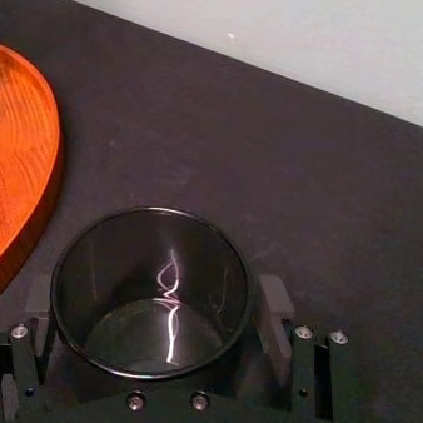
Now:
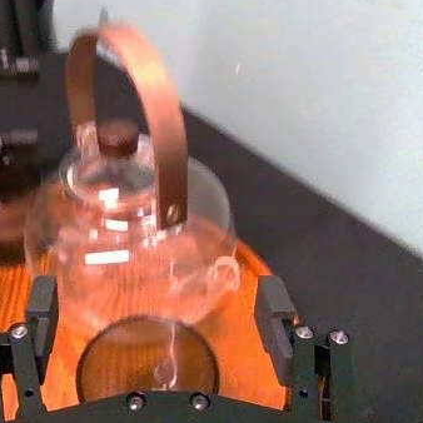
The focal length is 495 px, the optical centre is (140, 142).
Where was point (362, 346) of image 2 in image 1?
[117, 104]
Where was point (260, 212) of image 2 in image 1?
[34, 30]
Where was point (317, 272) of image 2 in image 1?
[83, 63]
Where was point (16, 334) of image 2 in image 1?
on the gripper
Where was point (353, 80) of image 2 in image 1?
out of view
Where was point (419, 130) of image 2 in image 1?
out of view
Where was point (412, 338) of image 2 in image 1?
[158, 91]
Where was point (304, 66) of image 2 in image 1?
out of view
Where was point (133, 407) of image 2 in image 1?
on the gripper
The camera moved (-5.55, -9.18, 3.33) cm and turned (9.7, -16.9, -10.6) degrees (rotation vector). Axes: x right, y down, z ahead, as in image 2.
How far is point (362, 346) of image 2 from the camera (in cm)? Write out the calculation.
Same point in image 1: (117, 104)
Lens distortion: small
Without the rotation = (117, 104) rotated by (-9.7, 16.9, 10.6) degrees = (265, 198)
Disparity in y = 198 − 346 = -148 px
Pixels from centre = 198 − 142 = 56 px
Depth = (focal length × move down − pixels from centre × move ahead) / disparity = (495 × (-9.18) − 56 × 3.33) / (-148) = (-4544.1 − 186.48) / (-148) = -4730.58 / (-148) = 32.0 cm
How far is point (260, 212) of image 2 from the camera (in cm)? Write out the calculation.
Same point in image 1: (34, 30)
Lens distortion: small
Without the rotation = (34, 30) rotated by (-9.7, 16.9, 10.6) degrees = (196, 113)
Disparity in y = 113 − 212 = -99 px
Pixels from centre = 113 − 142 = -29 px
Depth = (focal length × move down − pixels from centre × move ahead) / disparity = (495 × (-9.18) − (-29) × 3.33) / (-99) = (-4544.1 − (-96.57)) / (-99) = -4447.53 / (-99) = 44.9 cm
